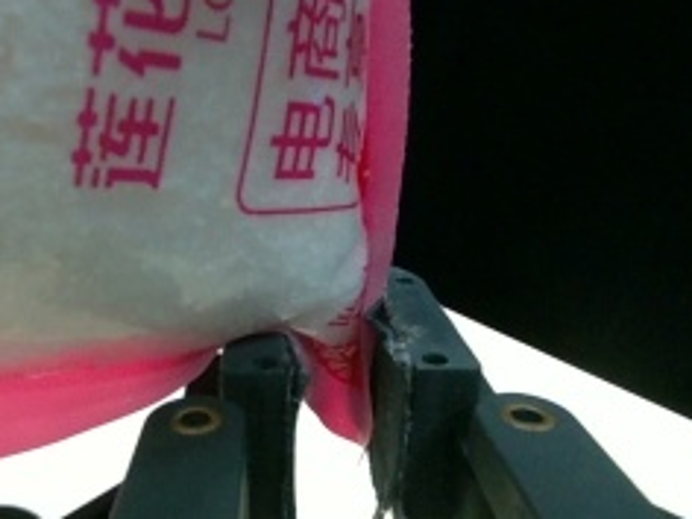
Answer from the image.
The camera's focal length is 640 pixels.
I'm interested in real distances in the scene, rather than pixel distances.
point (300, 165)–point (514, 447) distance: 3.8 cm.
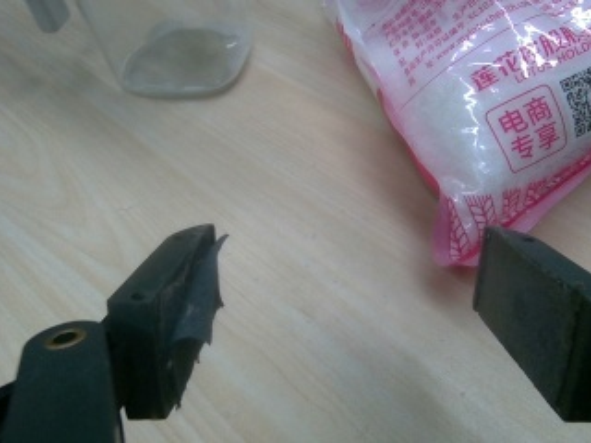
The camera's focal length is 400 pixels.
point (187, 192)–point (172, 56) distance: 10.9 cm.
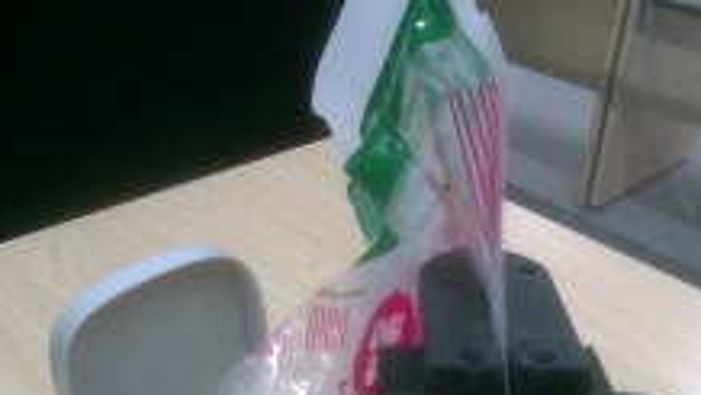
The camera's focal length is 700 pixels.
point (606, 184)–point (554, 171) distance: 28.1 cm.
